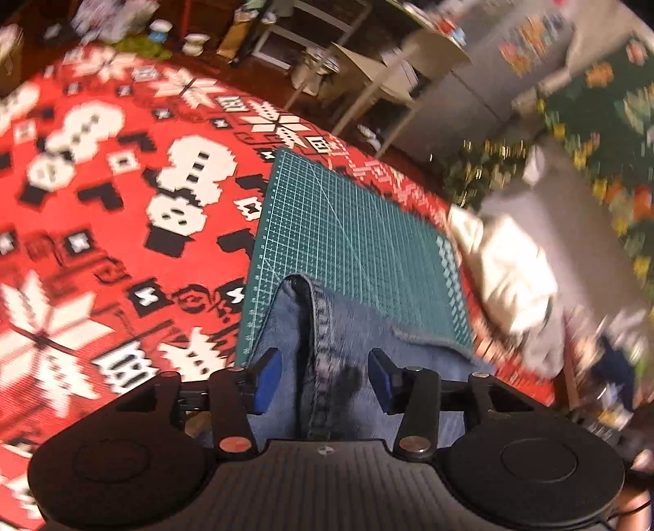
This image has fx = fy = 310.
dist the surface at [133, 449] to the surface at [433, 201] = 52.8 cm.
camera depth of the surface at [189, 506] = 3.9 cm.
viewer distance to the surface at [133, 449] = 5.0 cm.
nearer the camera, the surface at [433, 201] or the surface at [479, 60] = The surface at [433, 201].
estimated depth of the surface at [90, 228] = 17.1 cm.
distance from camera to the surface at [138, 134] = 22.4 cm.
